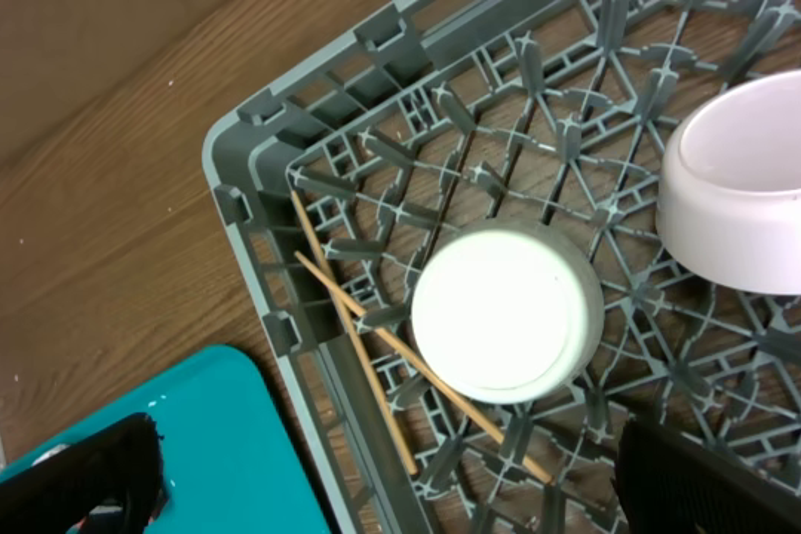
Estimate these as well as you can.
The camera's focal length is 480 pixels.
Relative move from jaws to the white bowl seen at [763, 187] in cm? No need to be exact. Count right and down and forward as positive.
[16, -2, 13]

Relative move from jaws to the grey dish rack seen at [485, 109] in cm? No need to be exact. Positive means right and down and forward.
[7, -3, 30]

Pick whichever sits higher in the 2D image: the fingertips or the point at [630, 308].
the point at [630, 308]

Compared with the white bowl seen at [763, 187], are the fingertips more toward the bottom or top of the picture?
bottom

